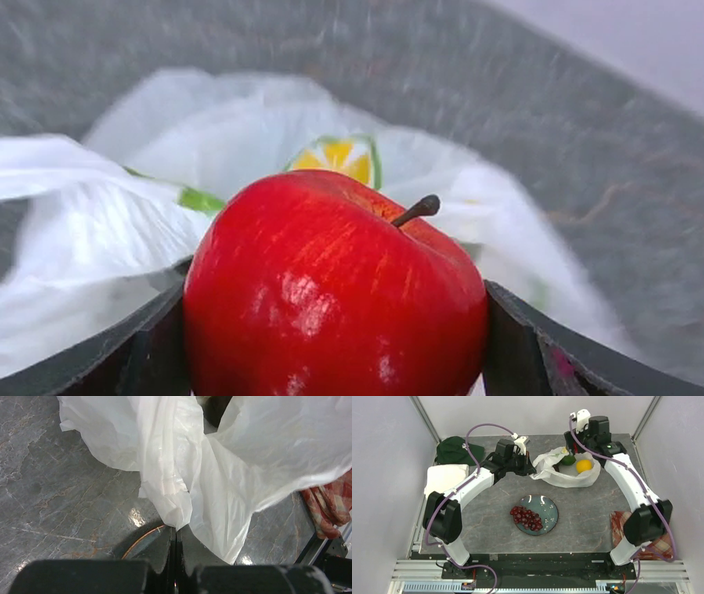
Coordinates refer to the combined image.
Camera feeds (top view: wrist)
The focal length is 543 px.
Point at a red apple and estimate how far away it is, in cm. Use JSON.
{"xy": [335, 324], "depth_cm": 10.8}
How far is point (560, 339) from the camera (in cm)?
9.9
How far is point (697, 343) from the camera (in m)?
0.442
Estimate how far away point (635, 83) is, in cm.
47.8
